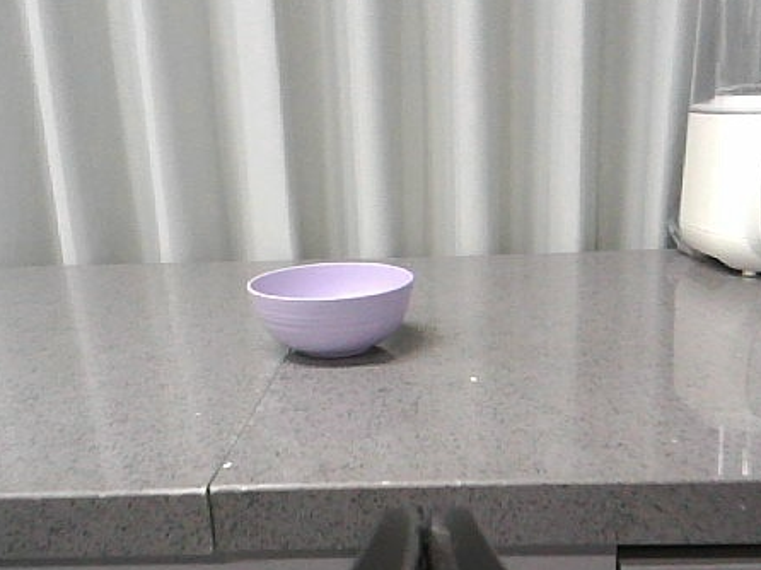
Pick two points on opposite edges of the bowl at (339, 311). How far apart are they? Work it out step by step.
True span ≈ 11.7 cm
Endpoints: (255, 311), (406, 311)
Span in pixels = 406 - 255 = 151 px
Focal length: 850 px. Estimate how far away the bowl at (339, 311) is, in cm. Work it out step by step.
Depth = focal length · true span / span in pixels = 850 · 11.7 / 151 = 65.9 cm
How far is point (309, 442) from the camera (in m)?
0.51
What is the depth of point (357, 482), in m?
0.46
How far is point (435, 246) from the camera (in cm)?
108.8
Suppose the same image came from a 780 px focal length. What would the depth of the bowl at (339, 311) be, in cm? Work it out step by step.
Depth = focal length · true span / span in pixels = 780 · 11.7 / 151 = 60.4 cm
